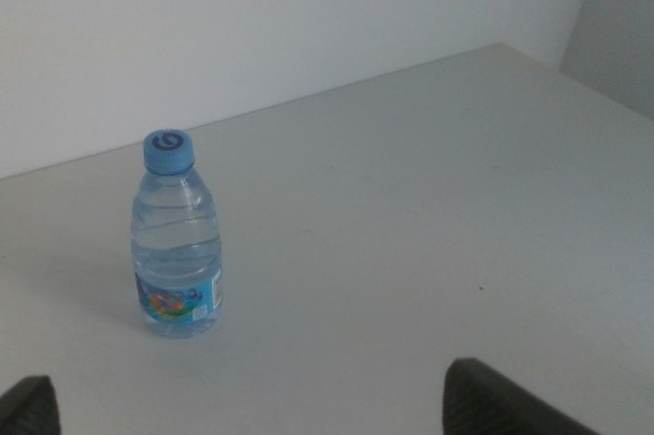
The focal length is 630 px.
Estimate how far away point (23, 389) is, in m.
0.11
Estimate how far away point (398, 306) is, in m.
0.51
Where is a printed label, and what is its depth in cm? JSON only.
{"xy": [173, 306], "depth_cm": 45.0}
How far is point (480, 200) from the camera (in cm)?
60.7
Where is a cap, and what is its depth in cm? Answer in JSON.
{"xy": [168, 144], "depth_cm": 39.2}
